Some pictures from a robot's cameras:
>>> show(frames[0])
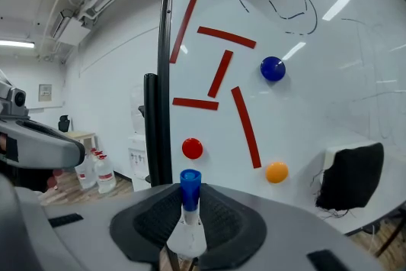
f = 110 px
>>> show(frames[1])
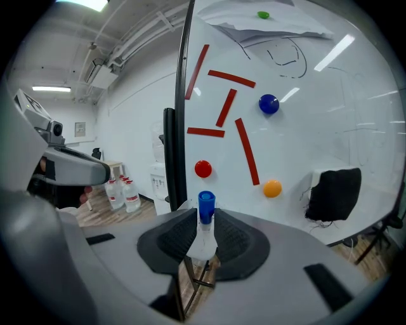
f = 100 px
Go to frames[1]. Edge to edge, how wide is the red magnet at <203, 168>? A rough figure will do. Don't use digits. Three centimetres.
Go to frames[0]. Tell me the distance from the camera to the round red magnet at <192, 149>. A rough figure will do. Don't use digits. Fifteen centimetres.
